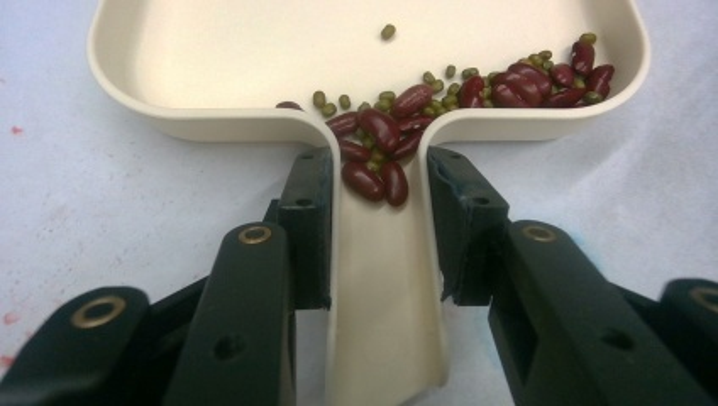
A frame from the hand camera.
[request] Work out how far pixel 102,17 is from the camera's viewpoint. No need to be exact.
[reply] 11 cm.
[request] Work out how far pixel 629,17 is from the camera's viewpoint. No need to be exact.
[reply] 11 cm.
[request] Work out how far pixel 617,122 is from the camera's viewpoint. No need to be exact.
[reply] 13 cm.
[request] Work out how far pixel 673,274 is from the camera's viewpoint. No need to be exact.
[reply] 11 cm.
